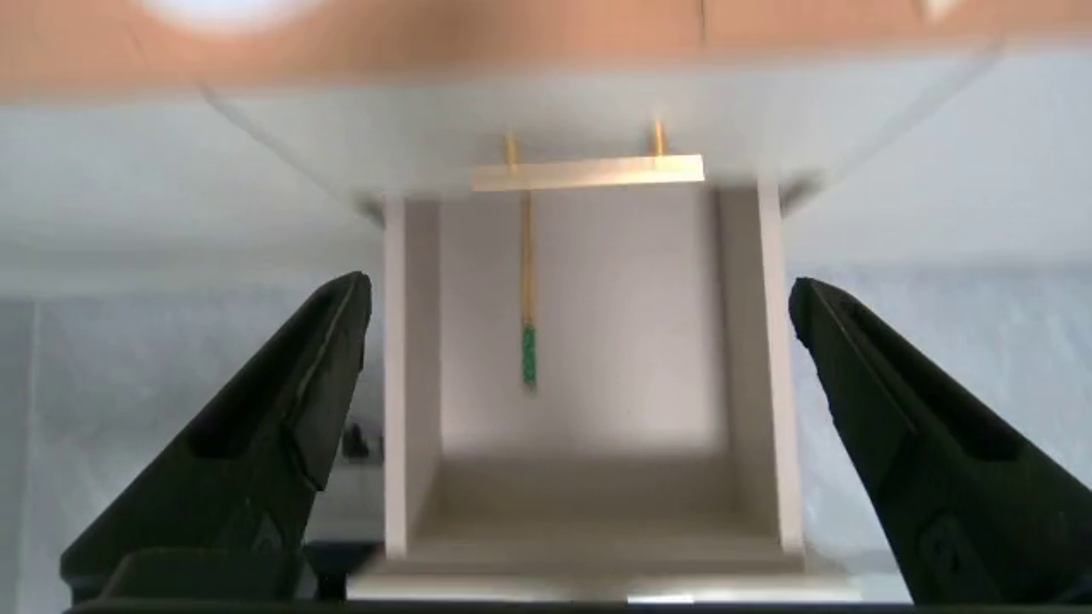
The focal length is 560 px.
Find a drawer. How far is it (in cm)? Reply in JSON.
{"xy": [620, 471], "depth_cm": 58.9}
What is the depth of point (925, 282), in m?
0.92
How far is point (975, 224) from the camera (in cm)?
61.1
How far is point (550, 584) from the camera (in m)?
0.42
